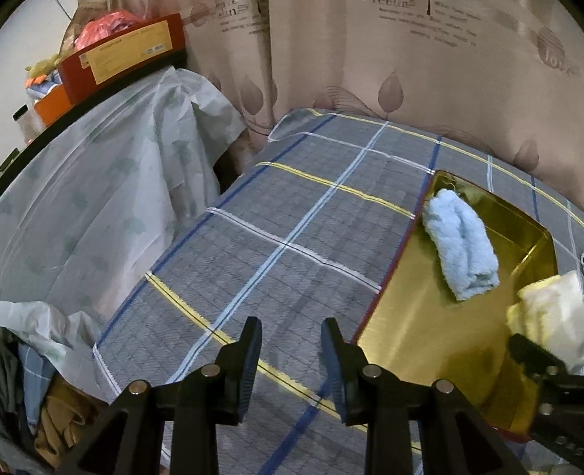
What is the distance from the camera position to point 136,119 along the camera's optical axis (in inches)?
18.76

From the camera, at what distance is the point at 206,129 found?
0.663 meters

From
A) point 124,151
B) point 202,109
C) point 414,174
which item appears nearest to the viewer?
point 414,174

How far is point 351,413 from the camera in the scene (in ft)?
0.196

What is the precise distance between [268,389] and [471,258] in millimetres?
205

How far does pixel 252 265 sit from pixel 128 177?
1.674 feet

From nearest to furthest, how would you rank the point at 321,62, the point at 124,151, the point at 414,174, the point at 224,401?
the point at 224,401
the point at 414,174
the point at 321,62
the point at 124,151

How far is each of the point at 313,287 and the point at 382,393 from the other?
0.152 m

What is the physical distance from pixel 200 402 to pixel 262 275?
16.8 centimetres

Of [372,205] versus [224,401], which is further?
[372,205]

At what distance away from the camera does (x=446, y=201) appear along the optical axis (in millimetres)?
219

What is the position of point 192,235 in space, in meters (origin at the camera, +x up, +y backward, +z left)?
(0.003, -0.265, 0.113)

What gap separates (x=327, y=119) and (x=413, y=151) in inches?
7.01

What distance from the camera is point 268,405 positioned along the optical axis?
0.148 meters

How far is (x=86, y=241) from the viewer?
1.525 feet

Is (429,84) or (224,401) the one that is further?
(429,84)

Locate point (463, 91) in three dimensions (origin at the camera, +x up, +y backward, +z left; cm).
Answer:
(25.9, -28.8, -29.2)

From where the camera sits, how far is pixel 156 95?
0.487 meters

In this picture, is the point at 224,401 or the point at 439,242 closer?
the point at 224,401

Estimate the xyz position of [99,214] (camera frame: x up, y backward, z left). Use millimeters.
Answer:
(70, -479, 483)

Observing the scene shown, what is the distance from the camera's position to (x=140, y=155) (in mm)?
519

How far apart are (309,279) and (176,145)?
0.572 metres

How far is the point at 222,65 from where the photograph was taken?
509mm
